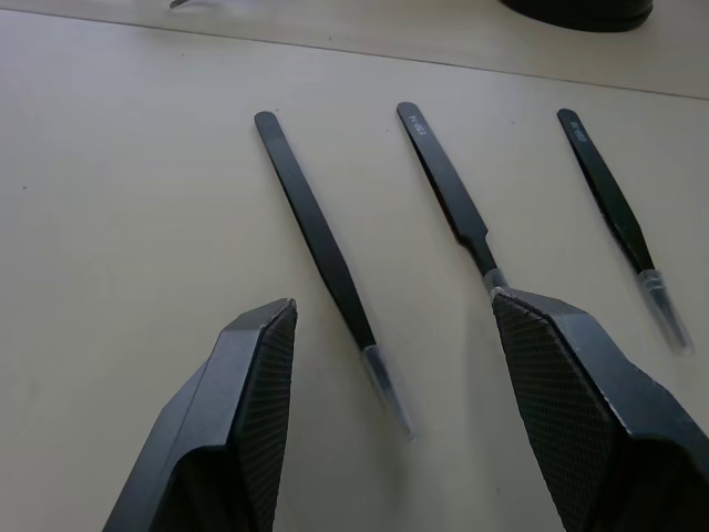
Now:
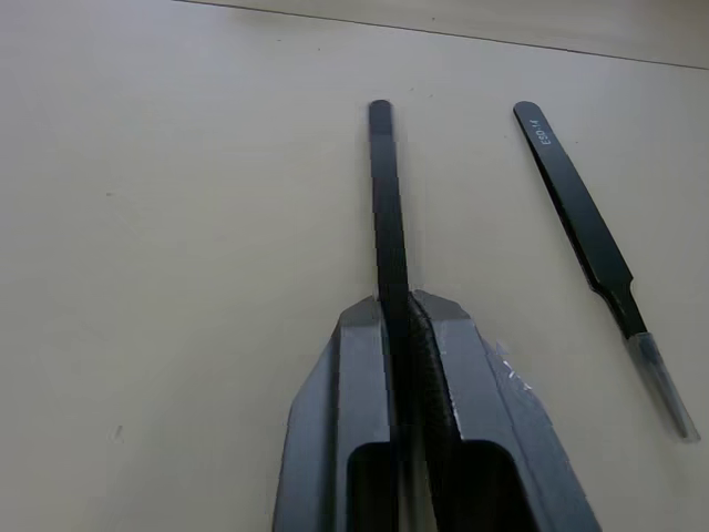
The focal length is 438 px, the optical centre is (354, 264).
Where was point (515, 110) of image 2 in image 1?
[398, 109]
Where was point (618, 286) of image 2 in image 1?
[476, 238]
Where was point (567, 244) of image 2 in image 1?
[439, 211]
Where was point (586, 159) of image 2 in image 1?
[455, 145]
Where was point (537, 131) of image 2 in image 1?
[415, 124]
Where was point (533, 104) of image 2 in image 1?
[412, 104]
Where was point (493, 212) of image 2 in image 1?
[376, 188]
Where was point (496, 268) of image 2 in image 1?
[378, 232]
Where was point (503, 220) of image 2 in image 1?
[384, 194]
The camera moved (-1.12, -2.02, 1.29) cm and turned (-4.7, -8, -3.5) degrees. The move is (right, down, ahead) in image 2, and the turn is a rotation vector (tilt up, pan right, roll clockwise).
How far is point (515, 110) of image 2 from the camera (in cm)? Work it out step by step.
Same point in image 1: (398, 109)
Lens distortion: small
Without the rotation = (398, 109) rotated by (4.7, 8, 3.5) degrees = (475, 68)
Shift in y = 68 - 110 = -42 px
Pixels from centre = 68 - 264 = -196 px
Depth = (focal length * move down - pixels from centre * move ahead) / shift = (438 * (-2.02) - (-196) * 1.29) / (-42) = (-884.76 - (-252.84)) / (-42) = -631.92 / (-42) = 15.0 cm
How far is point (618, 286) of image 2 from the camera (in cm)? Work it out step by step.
Same point in image 1: (476, 238)
Lens distortion: small
Without the rotation = (476, 238) rotated by (4.7, 8, 3.5) degrees = (549, 209)
Shift in y = 209 - 286 = -77 px
Pixels from centre = 209 - 264 = -55 px
Depth = (focal length * move down - pixels from centre * move ahead) / shift = (438 * (-2.02) - (-55) * 1.29) / (-77) = (-884.76 - (-70.95)) / (-77) = -813.81 / (-77) = 10.6 cm
